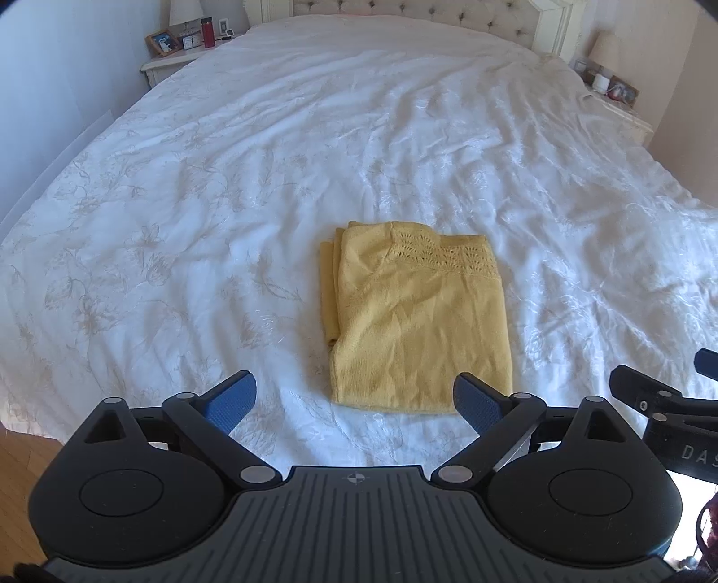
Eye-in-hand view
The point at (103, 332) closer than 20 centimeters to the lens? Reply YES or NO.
NO.
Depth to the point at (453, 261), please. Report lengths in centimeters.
About 40.2 centimeters.
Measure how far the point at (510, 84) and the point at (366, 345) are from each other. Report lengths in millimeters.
About 1096 millimeters.
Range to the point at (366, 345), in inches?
About 13.4 inches.
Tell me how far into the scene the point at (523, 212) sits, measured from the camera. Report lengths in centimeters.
About 50.5 centimeters.
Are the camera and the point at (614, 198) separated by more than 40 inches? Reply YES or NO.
NO.
